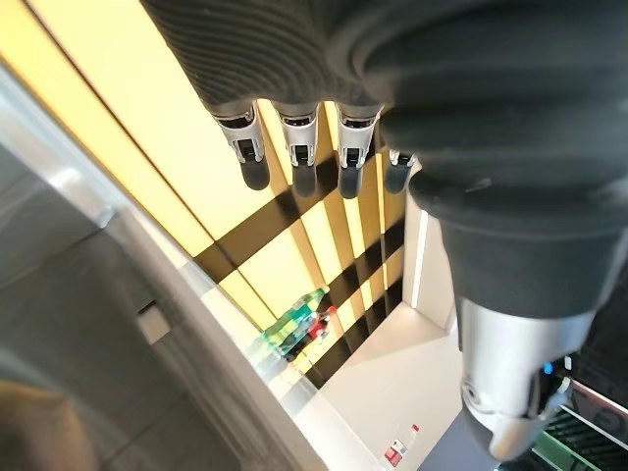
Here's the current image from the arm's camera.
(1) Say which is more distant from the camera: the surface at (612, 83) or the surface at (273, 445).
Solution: surface at (273, 445)
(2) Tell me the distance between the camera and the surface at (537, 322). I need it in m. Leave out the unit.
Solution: 0.080
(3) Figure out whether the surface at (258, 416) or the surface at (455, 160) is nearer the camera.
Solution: surface at (455, 160)
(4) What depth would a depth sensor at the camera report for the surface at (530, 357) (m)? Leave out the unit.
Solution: 0.090
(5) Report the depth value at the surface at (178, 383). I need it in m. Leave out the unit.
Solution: 0.266
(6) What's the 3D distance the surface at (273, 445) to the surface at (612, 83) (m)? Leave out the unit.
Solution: 0.252
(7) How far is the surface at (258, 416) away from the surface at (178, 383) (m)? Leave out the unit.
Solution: 0.085
